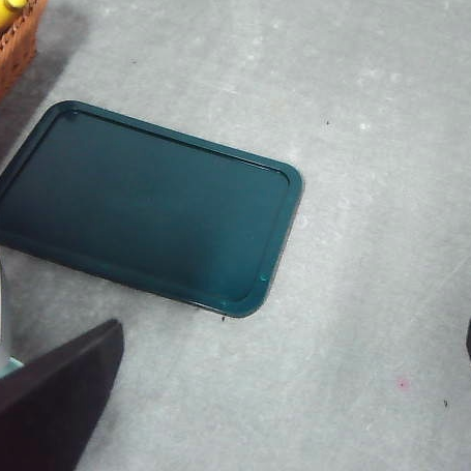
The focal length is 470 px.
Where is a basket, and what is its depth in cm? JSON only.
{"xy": [7, 56], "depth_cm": 43.6}
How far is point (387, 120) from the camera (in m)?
0.516
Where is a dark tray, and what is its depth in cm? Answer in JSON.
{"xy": [122, 199], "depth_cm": 43.9}
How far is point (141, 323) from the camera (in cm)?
39.2
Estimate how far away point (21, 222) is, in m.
0.419
